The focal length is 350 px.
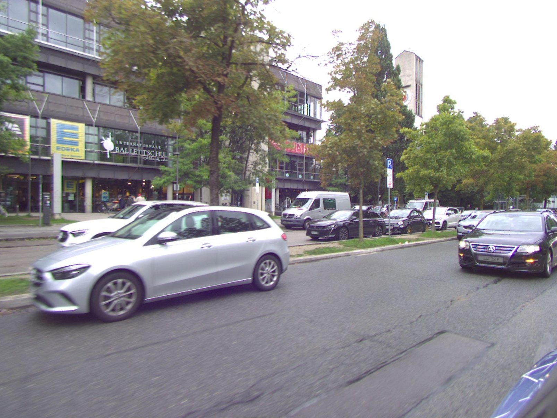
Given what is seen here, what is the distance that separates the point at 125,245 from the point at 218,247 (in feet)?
4.87

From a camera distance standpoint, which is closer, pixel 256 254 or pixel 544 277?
pixel 256 254

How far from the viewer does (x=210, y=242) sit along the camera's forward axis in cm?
561

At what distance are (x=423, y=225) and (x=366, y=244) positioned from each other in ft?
29.3

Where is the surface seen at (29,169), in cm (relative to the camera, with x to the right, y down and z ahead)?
(-1937, -296, 2560)

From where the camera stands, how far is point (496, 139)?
23342 mm

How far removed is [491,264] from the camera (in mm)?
8077

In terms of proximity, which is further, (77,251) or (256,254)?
(256,254)

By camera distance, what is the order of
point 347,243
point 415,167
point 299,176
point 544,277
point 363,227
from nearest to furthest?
point 544,277 < point 347,243 < point 363,227 < point 415,167 < point 299,176

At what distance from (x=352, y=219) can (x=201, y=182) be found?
15.2m

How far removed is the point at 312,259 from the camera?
10325mm

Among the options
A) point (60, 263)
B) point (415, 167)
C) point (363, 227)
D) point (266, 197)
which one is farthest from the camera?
point (266, 197)

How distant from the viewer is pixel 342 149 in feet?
42.7

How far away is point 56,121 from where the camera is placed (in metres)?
26.2

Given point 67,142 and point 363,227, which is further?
point 67,142

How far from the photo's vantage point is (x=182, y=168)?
83.2 feet

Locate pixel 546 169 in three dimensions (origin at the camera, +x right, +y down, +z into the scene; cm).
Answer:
(2367, -341, 3223)

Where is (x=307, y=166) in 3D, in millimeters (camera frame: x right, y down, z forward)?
(4390, -6360, 53989)

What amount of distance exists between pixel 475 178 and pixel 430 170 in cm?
694

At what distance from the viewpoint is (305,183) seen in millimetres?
49008

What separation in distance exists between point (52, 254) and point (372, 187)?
44099mm

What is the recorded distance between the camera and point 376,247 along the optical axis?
13.1m

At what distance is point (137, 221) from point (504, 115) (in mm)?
23893
